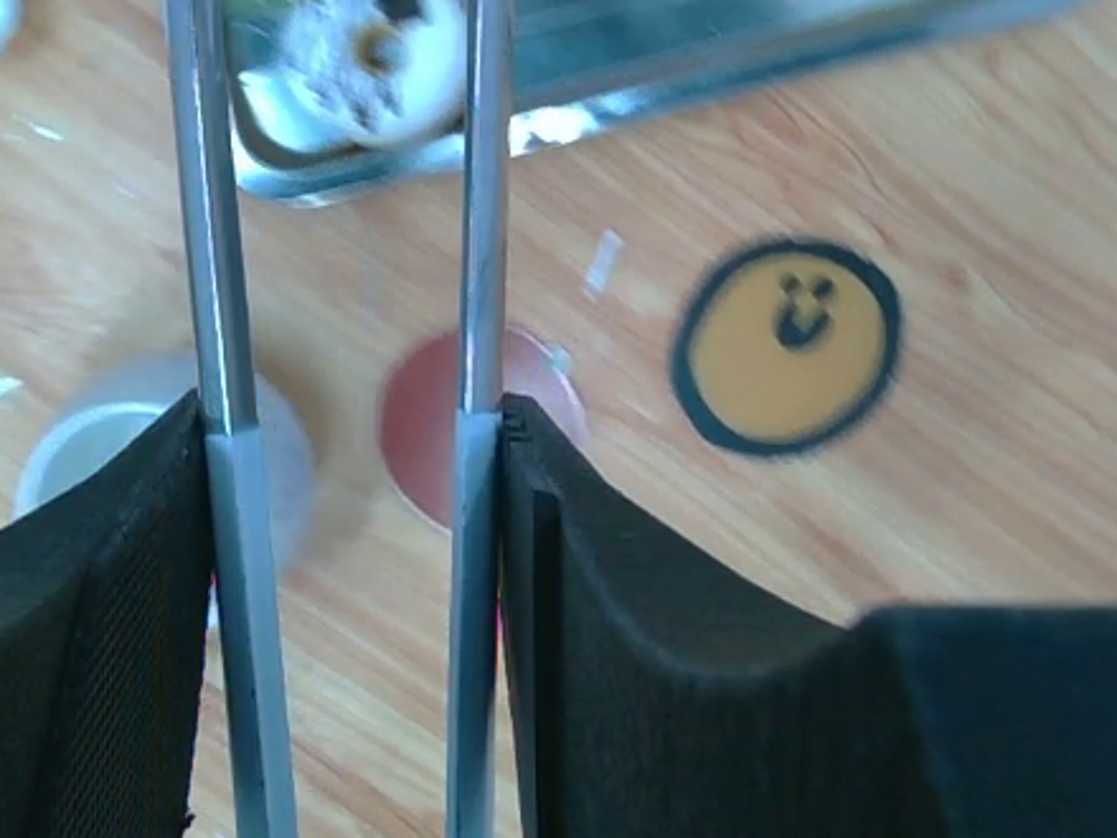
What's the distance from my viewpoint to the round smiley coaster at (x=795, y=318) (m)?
0.417 m
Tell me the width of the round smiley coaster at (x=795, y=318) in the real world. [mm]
84 mm
